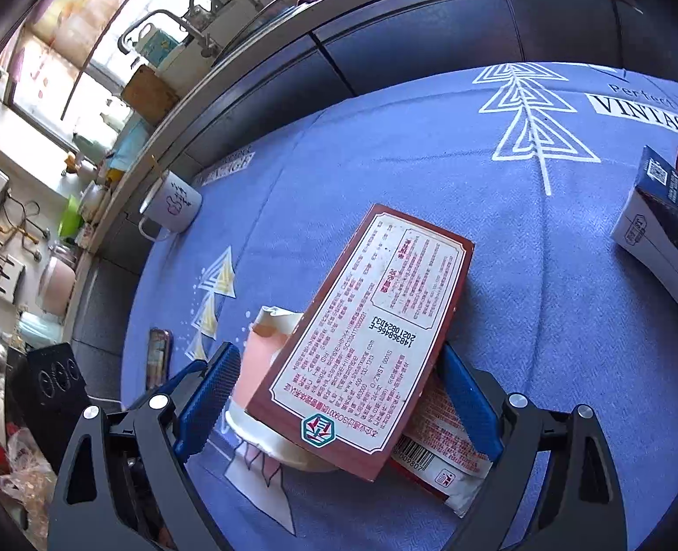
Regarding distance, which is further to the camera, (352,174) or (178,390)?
(352,174)

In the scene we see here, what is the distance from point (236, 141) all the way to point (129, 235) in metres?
0.595

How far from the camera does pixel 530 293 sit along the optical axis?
0.385 ft

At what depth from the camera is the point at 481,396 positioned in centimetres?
7.5

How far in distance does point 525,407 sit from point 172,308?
39.8 centimetres

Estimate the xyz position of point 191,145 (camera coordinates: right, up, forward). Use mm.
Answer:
(-333, 294, 492)

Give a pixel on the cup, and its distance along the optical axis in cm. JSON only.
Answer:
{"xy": [264, 339], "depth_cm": 15.3}

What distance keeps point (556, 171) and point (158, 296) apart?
531 millimetres

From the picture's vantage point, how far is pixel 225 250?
29.7 centimetres

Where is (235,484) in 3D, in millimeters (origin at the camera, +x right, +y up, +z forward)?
(-90, -183, 170)

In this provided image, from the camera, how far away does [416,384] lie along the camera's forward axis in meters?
0.096

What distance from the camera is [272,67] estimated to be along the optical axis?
36.7 centimetres

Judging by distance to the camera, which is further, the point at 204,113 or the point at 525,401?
the point at 204,113

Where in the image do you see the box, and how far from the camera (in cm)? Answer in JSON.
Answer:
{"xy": [365, 334], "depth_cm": 10.8}

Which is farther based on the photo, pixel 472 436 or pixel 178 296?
pixel 178 296

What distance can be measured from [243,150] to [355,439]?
470 mm

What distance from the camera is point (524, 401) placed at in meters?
0.066

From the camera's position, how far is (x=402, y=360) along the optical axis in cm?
10.1

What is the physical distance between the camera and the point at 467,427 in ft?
0.257
